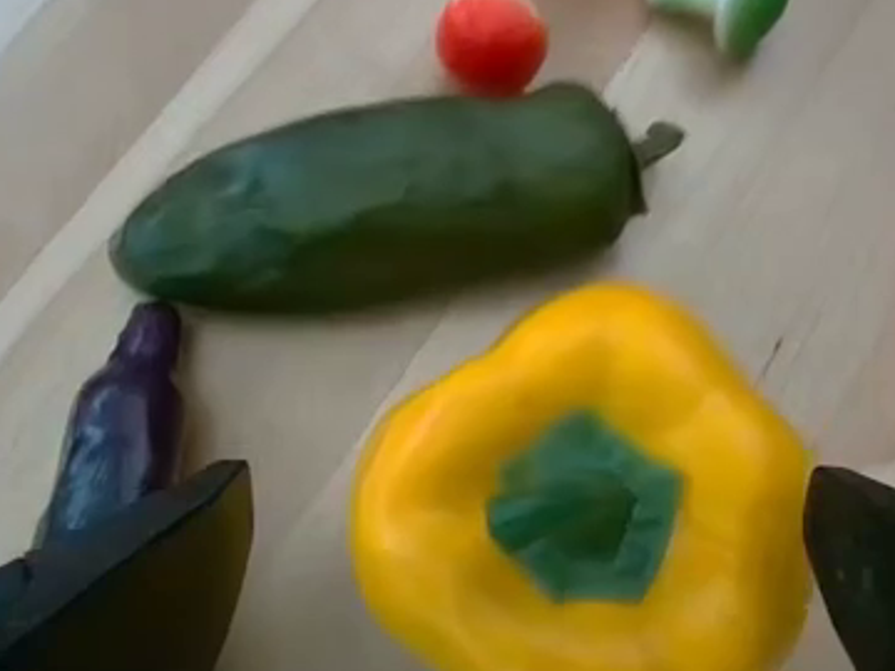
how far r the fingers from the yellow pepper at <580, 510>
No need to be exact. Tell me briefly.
Looks like 11 millimetres.
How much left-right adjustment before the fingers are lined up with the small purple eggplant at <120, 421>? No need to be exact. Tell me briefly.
80 millimetres to the left to line up with the small purple eggplant at <120, 421>.
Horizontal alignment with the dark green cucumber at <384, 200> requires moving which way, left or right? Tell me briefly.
I'd say left.
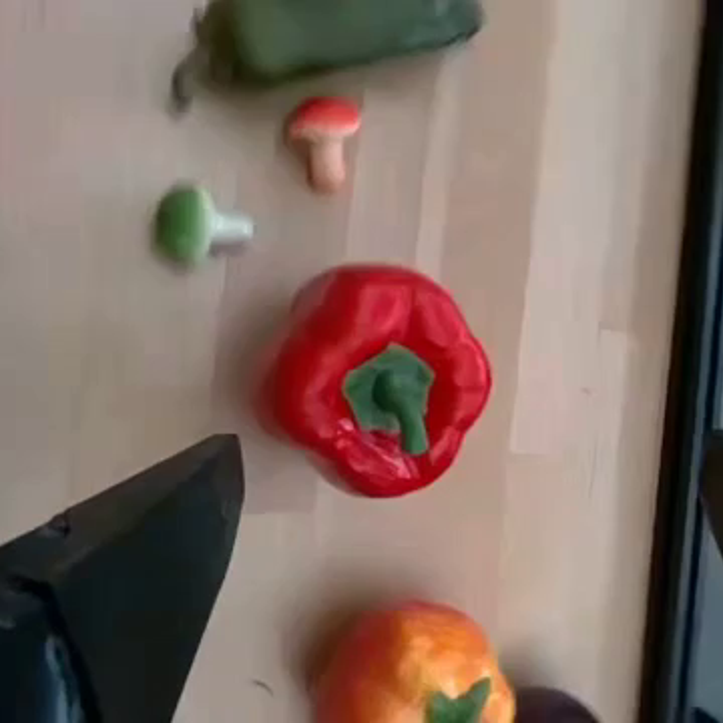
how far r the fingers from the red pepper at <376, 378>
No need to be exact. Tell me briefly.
Looks like 97 millimetres.
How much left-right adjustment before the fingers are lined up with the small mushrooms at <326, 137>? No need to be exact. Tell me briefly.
39 millimetres to the left to line up with the small mushrooms at <326, 137>.
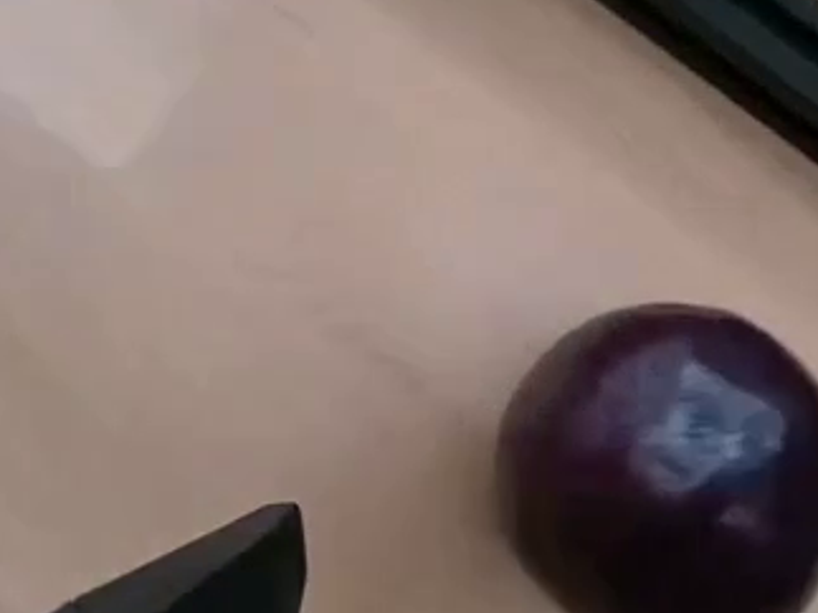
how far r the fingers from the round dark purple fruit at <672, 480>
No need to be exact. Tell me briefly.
Looks like 36 millimetres.
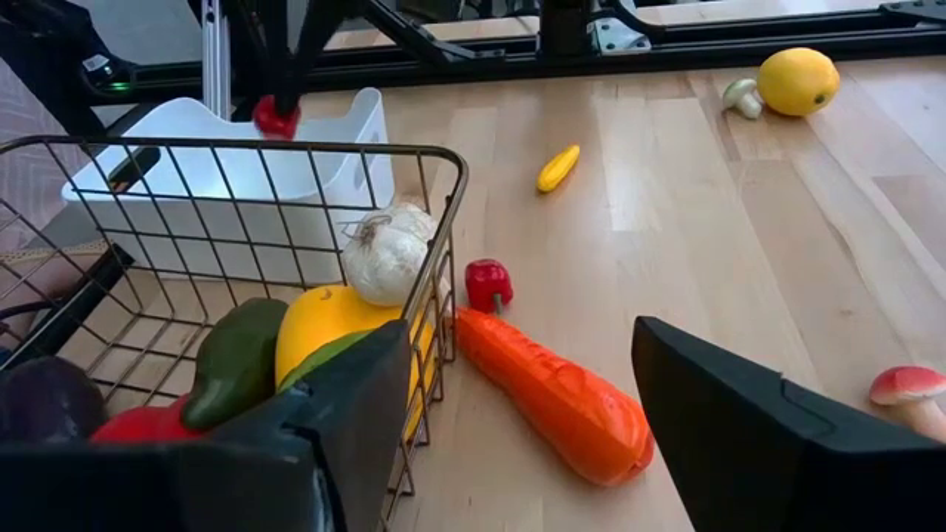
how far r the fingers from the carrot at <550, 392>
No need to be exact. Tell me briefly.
Looks like 133 millimetres.
